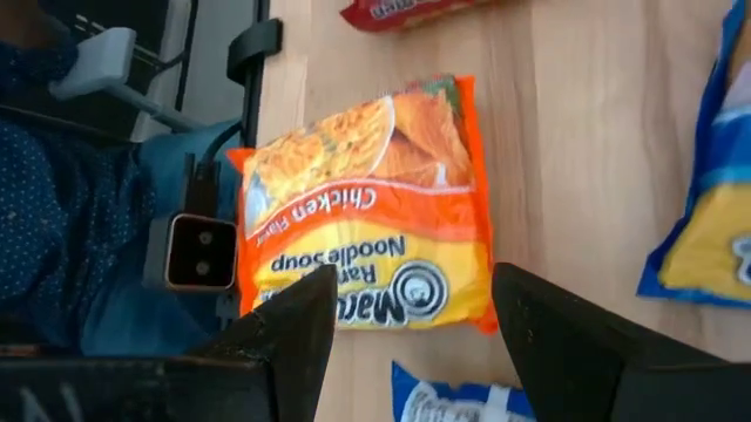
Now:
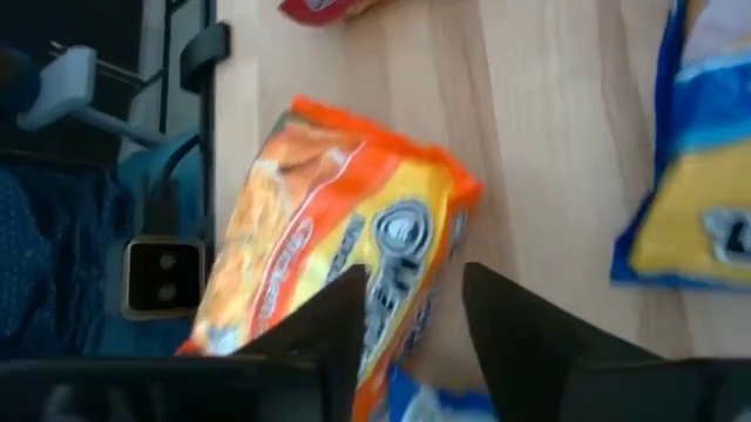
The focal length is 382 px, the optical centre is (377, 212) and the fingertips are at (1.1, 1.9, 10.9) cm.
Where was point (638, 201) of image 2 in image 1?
[671, 225]
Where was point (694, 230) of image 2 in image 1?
[722, 253]
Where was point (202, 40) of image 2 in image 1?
[254, 34]
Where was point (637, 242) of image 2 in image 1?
[668, 261]
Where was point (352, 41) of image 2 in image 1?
[404, 52]
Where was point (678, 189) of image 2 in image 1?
[711, 217]
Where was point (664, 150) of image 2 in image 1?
[700, 181]
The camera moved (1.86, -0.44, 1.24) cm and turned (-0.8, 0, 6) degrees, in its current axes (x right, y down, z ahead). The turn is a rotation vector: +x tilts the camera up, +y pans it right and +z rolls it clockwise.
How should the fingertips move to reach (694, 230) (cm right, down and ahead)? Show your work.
Match in image 1: (722, 253)
Lens distortion: small
Corrected for the turn = (722, 253) rotated by (0.8, 0, -6) degrees = (724, 211)
Disparity in x = 724 - 694 = 30 px
Pixels from centre = 724 - 377 = 347 px
Depth = (focal length · move right - pixels from centre · move ahead) / disparity = (382 · 1.86 - 347 · 1.24) / 30 = (710.52 - 430.28) / 30 = 280.24 / 30 = 9.3 cm
Right of the camera = (x - centre x) · depth / focal length = (694 - 377) · 9.3 / 382 = 7.7 cm
Down from the camera = (y - centre y) · depth / focal length = (230 - 212) · 9.3 / 382 = 0.4 cm
From the fingertips = (right, down, depth) - fingertips = (7.7, 0.4, 9.3) - (1.1, 1.9, 10.9) = (6.6, -1.5, -1.6) cm
Would closing now pinch that exact spot? no
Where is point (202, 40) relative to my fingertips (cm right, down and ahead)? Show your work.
Match in image 1: (254, 34)
Lens distortion: small
Corrected for the turn = (254, 34) rotated by (0.8, 0, -6) degrees = (235, 41)
Disparity in x = 235 - 202 = 33 px
Pixels from centre = 235 - 377 = -142 px
Depth = (focal length · move right - pixels from centre · move ahead) / disparity = (382 · 1.86 - (-142) · 1.24) / 33 = (710.52 - (-176.08)) / 33 = 886.6 / 33 = 26.9 cm
Right of the camera ≈ -12.5 cm
Down from the camera ≈ -12.3 cm
From the fingertips = (right, down, depth) - fingertips = (-12.5, -12.3, 26.9) - (1.1, 1.9, 10.9) = (-13.6, -14.2, 16.0) cm
Would closing now pinch that exact spot? no
